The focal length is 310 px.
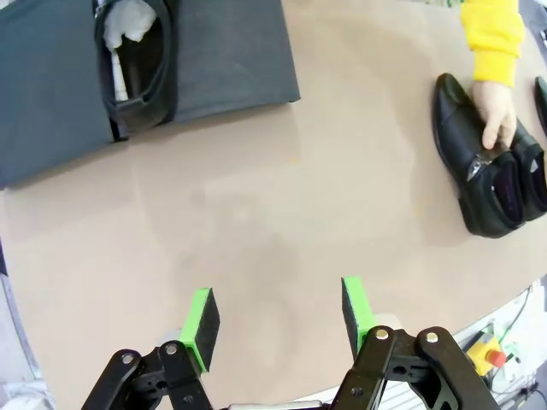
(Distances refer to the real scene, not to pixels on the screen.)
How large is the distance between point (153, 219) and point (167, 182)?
0.164ft

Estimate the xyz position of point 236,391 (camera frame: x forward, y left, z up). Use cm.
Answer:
(38.0, 5.6, -25.3)

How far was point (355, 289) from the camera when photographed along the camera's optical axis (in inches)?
5.03

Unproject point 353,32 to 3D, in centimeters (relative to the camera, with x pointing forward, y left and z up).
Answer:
(42.5, -12.1, 28.1)

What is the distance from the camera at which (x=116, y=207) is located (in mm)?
366

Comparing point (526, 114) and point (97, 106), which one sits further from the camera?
point (526, 114)

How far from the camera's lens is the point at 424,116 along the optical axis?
0.439 m

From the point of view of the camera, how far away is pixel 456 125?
1.319 ft

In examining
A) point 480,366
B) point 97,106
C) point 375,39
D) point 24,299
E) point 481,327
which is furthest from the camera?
point 481,327

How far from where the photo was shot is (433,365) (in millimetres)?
80

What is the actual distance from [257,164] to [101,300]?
0.279 metres

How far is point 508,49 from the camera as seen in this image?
0.316 m

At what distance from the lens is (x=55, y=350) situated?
34.0 cm

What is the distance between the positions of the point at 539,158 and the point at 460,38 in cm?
27.3

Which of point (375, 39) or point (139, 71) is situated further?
point (375, 39)

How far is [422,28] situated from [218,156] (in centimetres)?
42.8

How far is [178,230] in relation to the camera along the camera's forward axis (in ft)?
1.241

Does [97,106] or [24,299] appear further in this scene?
[24,299]

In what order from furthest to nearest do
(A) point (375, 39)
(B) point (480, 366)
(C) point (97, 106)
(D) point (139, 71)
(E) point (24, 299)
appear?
1. (B) point (480, 366)
2. (A) point (375, 39)
3. (E) point (24, 299)
4. (C) point (97, 106)
5. (D) point (139, 71)

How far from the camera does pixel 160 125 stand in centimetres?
32.2

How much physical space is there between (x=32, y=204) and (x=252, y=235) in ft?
1.054

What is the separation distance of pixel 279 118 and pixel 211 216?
157 millimetres

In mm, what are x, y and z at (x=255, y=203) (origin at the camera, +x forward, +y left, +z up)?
(395, 26, 8)
